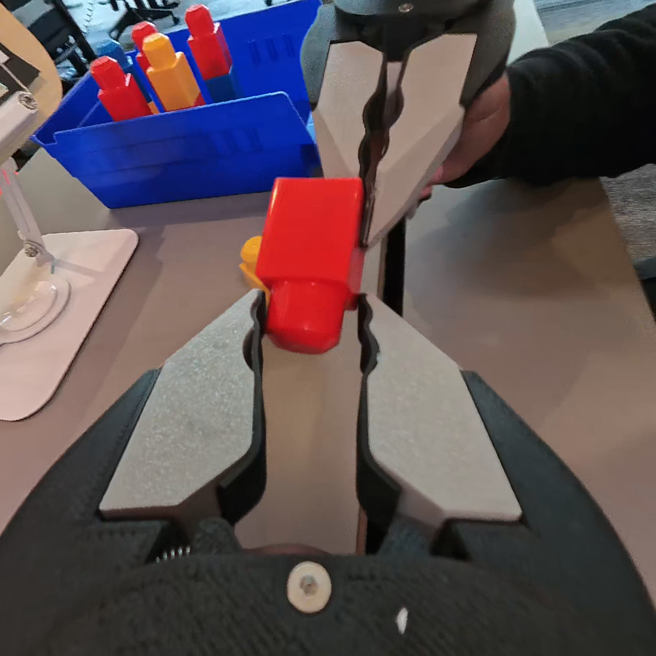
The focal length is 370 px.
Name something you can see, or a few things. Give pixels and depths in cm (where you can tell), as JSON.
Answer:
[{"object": "white stand", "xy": [28, 317], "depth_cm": 35.4}, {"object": "yellow block", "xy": [251, 257]}, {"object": "desk", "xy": [518, 317], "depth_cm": 26.8}, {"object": "blue bin", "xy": [182, 153], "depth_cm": 36.9}, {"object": "red block", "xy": [309, 230], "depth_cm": 12.7}]

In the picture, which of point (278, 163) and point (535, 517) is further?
point (278, 163)

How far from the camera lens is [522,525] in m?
0.063

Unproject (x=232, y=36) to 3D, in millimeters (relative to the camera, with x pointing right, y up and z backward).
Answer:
(-118, 357, -450)

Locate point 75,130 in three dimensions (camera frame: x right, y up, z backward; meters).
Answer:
(-0.248, 0.194, -0.354)

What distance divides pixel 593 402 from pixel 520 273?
10.5 cm

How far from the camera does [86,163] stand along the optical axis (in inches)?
15.38

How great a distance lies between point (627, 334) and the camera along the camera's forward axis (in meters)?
0.247

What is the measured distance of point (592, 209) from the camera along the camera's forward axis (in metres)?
0.307

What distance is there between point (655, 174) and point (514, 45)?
1212mm

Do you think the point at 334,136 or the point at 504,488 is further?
the point at 334,136

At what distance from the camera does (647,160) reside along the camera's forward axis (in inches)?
12.49

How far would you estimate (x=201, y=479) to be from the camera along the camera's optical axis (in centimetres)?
6.7

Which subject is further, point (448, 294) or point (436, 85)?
point (448, 294)

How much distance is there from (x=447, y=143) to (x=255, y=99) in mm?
236

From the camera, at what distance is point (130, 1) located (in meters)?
3.280

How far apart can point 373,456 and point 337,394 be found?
190 millimetres

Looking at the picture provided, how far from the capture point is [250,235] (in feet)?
1.225
